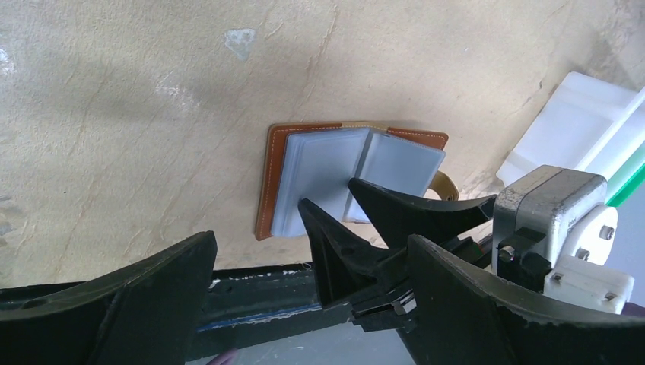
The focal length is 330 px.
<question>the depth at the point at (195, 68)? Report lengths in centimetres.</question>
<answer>Somewhere near 17.4 cm.</answer>
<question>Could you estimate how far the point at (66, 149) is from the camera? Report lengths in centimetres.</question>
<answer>That's 16.5 cm.</answer>
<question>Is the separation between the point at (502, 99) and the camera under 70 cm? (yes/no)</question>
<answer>yes</answer>
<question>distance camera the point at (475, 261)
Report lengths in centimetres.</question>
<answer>The depth is 16.6 cm.</answer>
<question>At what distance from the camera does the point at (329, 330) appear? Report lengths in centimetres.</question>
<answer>44.2 cm, roughly.</answer>
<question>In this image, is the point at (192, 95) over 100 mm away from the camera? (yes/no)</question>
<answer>yes</answer>
